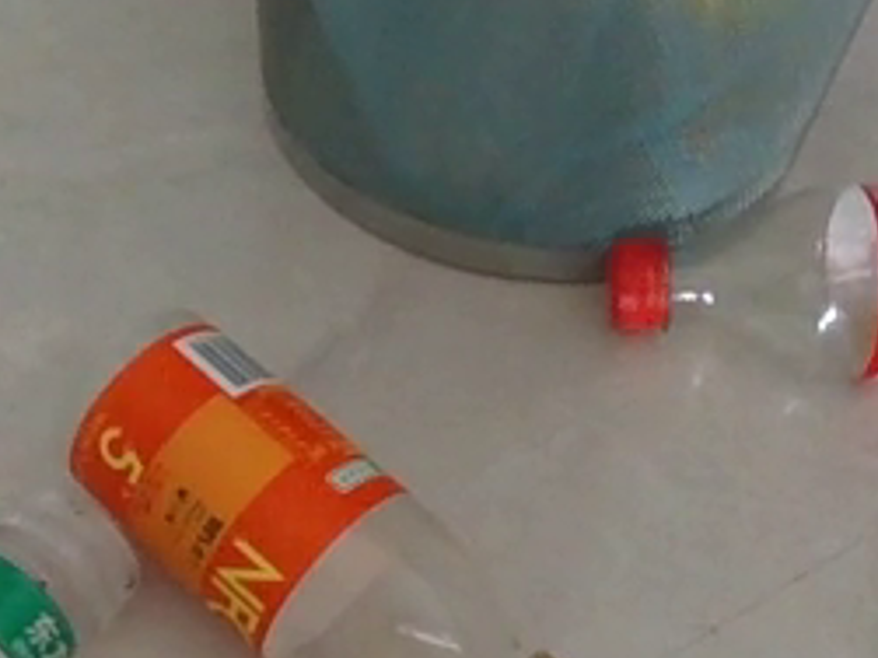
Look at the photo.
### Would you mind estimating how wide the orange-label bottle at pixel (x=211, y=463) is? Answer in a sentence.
For the orange-label bottle at pixel (x=211, y=463), the width is 0.073 m.

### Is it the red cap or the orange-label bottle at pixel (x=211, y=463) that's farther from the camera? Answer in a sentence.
Looking at the red cap and the orange-label bottle at pixel (x=211, y=463), the one further back is the red cap.

